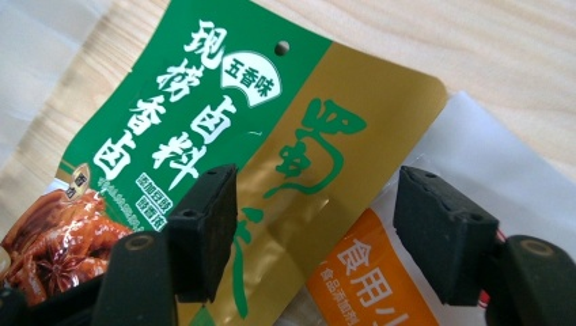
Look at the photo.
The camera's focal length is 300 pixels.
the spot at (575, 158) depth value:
12.5 centimeters
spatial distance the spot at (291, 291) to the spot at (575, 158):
13.2 centimeters
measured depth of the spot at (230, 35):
15.5 centimeters
